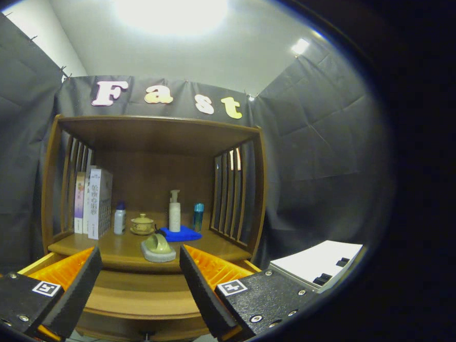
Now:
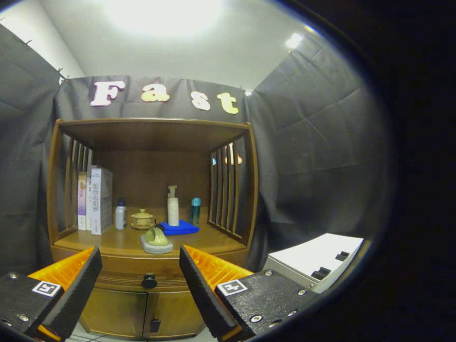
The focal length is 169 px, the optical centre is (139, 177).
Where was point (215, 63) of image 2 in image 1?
[220, 67]
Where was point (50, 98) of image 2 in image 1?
[51, 95]
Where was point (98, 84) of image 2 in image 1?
[101, 83]
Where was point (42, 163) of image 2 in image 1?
[40, 161]
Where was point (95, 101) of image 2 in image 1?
[97, 100]
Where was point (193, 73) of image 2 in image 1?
[197, 76]
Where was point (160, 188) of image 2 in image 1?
[162, 192]
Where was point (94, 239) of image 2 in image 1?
[91, 243]
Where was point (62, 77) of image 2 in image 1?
[65, 75]
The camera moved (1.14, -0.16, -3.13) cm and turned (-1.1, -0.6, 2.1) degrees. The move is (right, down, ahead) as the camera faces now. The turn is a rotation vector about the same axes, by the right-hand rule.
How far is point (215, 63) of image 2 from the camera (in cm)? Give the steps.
Match in image 1: (220, 67)
Lens distortion: too large to triangulate
Estimated depth ≈ 149.0 cm
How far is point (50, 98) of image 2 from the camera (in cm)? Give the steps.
Match in image 1: (51, 95)
Lens distortion: too large to triangulate
Estimated depth ≈ 113.7 cm
